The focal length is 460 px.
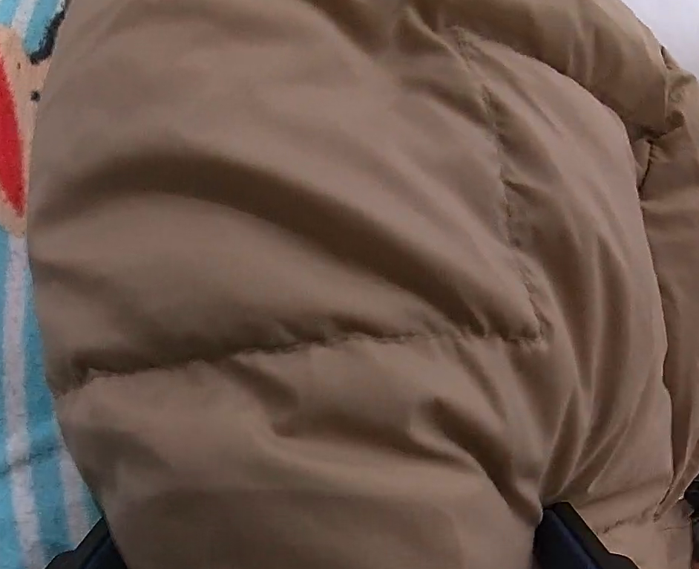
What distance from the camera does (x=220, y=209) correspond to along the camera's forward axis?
0.067 meters

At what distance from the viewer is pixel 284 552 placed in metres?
0.058

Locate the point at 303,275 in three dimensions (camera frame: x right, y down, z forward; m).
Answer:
(-0.007, -0.001, 0.066)

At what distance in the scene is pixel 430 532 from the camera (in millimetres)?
62

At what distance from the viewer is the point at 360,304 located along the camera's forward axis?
0.068m

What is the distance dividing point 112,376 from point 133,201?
29mm

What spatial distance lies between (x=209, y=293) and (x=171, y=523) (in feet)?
0.120

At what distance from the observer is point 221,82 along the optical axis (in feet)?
0.223

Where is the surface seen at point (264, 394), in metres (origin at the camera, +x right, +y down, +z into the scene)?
(-0.012, 0.015, 0.063)

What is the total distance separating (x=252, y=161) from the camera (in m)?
0.065

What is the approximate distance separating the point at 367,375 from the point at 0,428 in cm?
8.5

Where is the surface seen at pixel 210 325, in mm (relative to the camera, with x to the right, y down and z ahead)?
(-20, 6, 64)

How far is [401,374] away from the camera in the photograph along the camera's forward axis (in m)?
0.066

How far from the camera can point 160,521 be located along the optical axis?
61 millimetres

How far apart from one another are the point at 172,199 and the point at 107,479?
1.90 inches

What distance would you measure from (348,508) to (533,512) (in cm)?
5.1

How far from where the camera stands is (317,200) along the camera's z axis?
0.067 meters

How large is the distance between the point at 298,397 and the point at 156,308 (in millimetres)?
25
